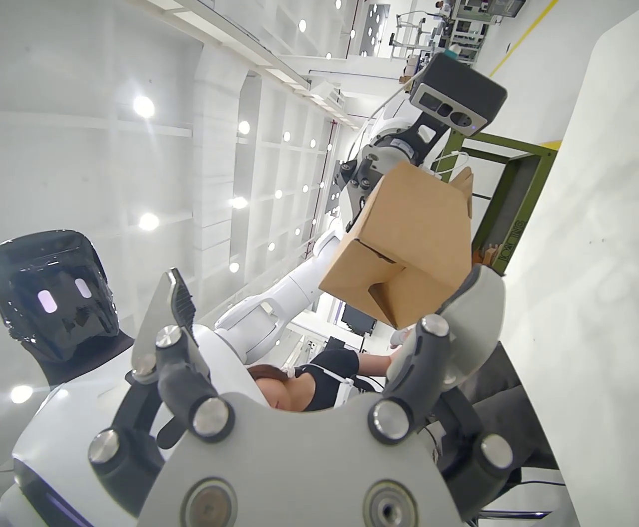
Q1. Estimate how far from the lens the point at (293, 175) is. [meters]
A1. 5.821 m or so.

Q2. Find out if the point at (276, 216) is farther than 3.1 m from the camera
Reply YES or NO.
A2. YES

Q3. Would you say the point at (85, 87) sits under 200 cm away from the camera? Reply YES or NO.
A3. NO

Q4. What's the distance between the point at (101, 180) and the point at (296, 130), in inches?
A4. They're about 152.7 in apart.

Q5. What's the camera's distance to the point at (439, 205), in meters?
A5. Close to 0.184 m.

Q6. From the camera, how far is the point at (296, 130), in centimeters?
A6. Looks like 542.8 cm.

